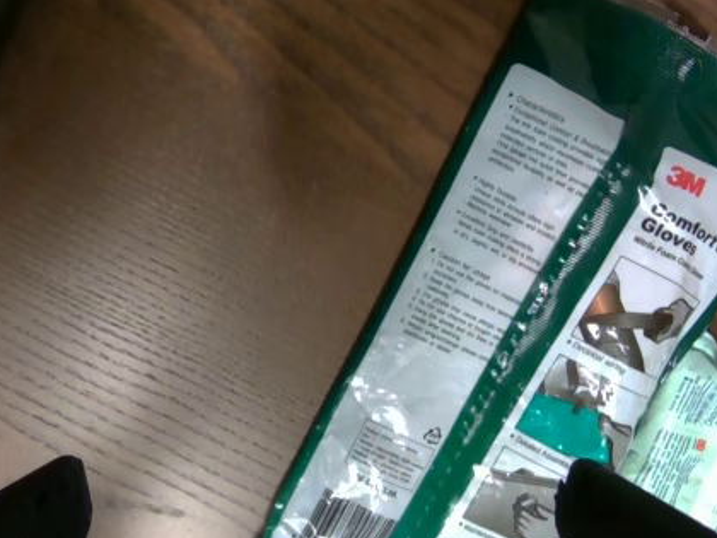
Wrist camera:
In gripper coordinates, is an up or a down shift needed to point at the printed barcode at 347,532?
down
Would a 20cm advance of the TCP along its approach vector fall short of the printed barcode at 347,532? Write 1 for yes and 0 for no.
0
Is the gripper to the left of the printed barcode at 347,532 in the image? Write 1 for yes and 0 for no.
1
